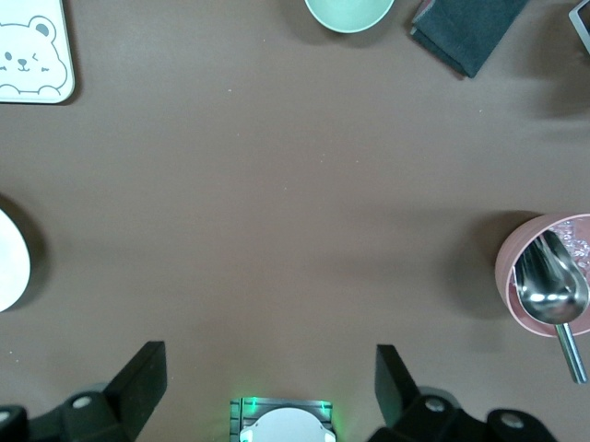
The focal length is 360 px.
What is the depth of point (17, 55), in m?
0.488
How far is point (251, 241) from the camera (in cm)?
57.6
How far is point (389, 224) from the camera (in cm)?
57.1
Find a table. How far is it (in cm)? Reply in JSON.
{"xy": [266, 364], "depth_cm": 64.5}
